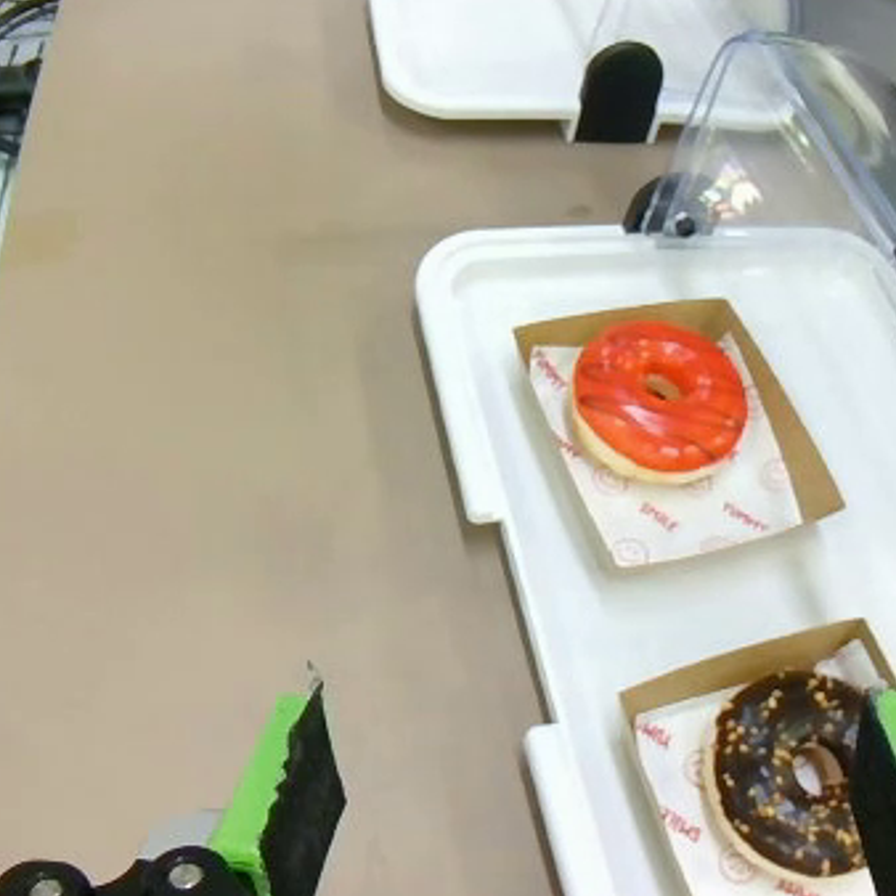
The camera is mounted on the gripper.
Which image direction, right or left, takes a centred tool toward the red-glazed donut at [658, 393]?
right
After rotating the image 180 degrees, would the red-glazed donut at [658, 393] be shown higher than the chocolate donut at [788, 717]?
no
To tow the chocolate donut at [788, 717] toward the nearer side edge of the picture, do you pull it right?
yes
